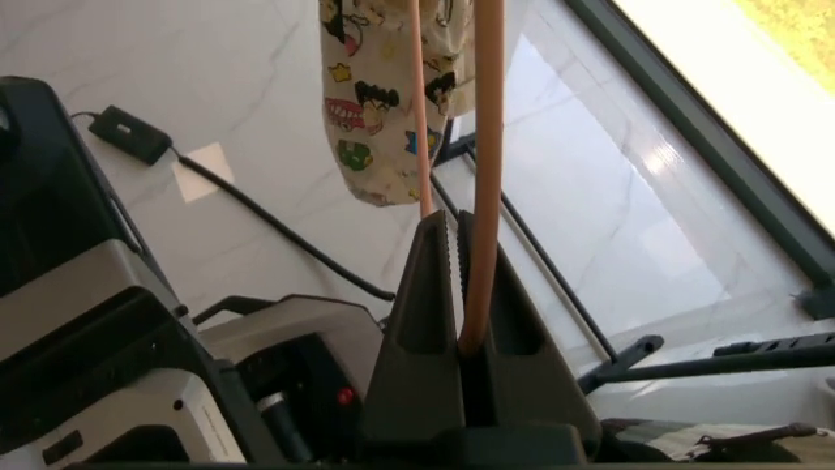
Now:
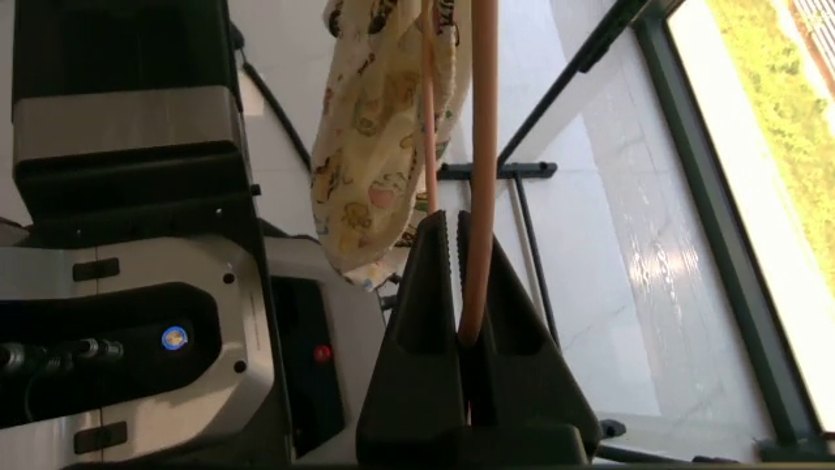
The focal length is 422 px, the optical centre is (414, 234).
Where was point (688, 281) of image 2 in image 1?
[670, 174]
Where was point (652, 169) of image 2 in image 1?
[594, 82]
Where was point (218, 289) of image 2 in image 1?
[172, 417]
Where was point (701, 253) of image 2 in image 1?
[673, 142]
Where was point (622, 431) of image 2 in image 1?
[661, 342]
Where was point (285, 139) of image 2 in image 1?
[246, 207]
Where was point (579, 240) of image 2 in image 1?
[551, 181]
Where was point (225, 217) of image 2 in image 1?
[160, 349]
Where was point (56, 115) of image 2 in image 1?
out of view
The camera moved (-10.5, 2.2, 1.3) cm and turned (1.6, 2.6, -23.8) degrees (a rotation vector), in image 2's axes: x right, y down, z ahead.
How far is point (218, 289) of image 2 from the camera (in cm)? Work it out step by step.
Match in image 1: (172, 417)
Lens distortion: small
Corrected for the turn = (172, 417) rotated by (-1.6, -2.6, 23.8) degrees = (85, 314)
Disparity in x = 85 - 218 = -133 px
Pixels from centre = 85 - 414 = -329 px
Depth = (focal length * move right - pixels from centre * move ahead) / disparity = (422 * (-10.5) - (-329) * 1.3) / (-133) = (-4431 - (-427.7)) / (-133) = -4003.3 / (-133) = 30.1 cm
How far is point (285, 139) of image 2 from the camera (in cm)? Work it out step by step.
Match in image 1: (246, 207)
Lens distortion: small
Corrected for the turn = (246, 207) rotated by (-1.6, -2.6, 23.8) degrees = (248, 148)
Disparity in x = 248 - 285 = -37 px
Pixels from centre = 248 - 414 = -166 px
Depth = (focal length * move right - pixels from centre * move ahead) / disparity = (422 * (-10.5) - (-166) * 1.3) / (-37) = (-4431 - (-215.8)) / (-37) = -4215.2 / (-37) = 113.9 cm
